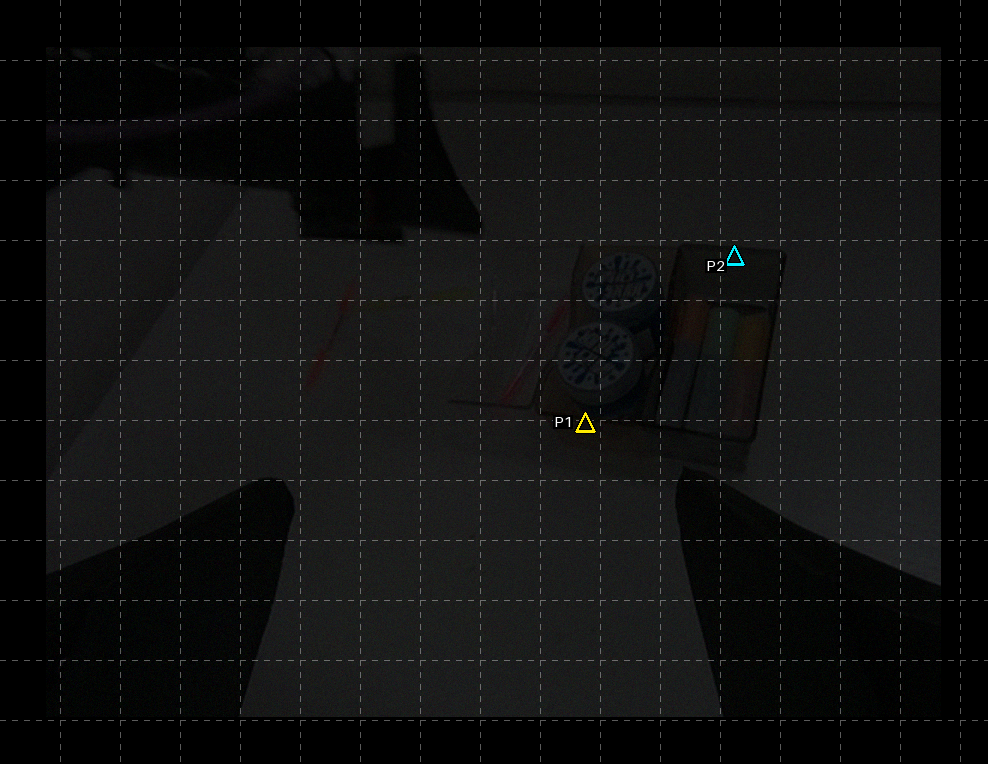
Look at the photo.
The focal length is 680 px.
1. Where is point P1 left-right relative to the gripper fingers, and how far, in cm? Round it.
right: 6 cm
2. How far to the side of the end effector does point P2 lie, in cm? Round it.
right: 18 cm
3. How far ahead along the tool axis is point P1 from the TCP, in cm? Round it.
23 cm
